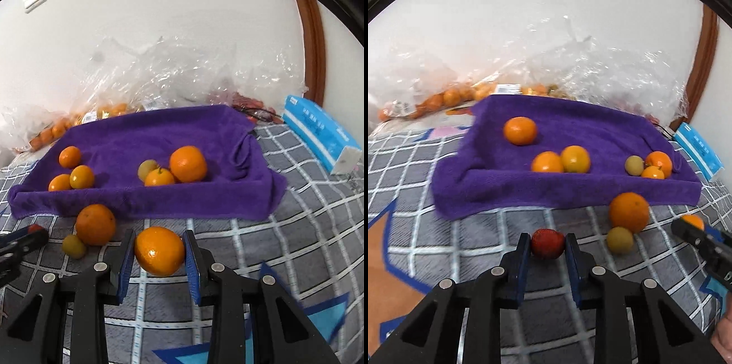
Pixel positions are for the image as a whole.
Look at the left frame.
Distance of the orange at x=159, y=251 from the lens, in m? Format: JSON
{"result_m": 0.097}
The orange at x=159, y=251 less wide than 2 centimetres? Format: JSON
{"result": false}
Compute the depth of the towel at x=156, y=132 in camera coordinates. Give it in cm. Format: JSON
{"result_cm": 29.3}
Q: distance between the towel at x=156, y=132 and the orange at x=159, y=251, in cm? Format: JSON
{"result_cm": 24.1}
